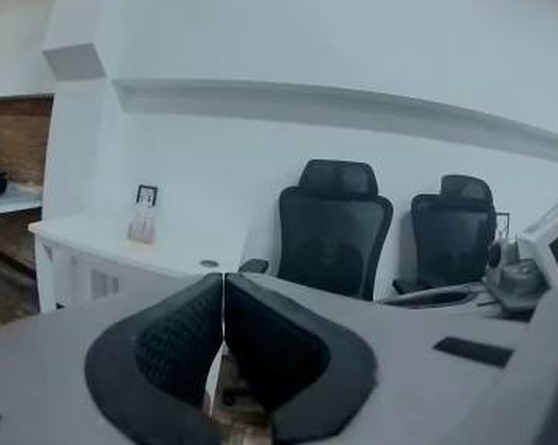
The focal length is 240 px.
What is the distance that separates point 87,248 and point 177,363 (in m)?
0.812

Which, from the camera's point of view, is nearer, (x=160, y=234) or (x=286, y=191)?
(x=160, y=234)

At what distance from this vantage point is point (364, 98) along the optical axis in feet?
3.645

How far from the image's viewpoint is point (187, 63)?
90.8 cm

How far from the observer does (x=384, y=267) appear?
1339 millimetres

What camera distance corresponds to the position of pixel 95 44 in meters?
0.704

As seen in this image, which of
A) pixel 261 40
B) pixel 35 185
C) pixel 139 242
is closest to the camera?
pixel 139 242

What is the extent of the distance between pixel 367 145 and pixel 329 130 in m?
0.216

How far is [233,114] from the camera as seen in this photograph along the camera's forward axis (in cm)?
112.7

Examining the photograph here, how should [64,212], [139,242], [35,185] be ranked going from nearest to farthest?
[139,242]
[64,212]
[35,185]

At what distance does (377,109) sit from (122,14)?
4.995ft

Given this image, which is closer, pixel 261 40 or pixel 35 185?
pixel 261 40

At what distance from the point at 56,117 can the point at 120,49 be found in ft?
1.868

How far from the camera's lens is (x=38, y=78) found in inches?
34.18

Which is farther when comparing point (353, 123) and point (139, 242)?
point (353, 123)

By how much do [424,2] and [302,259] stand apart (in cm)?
151.1

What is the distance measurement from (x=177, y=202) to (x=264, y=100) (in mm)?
724

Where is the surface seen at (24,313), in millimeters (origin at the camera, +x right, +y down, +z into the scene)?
(-1573, 742, 1049)

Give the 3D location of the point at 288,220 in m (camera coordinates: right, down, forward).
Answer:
(0.045, -0.010, 1.159)

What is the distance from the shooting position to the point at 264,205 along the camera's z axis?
1236mm

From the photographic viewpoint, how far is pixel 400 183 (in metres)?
1.251

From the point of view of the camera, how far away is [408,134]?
1202 mm

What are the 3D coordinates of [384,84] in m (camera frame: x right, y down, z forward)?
(0.529, -0.610, 0.992)
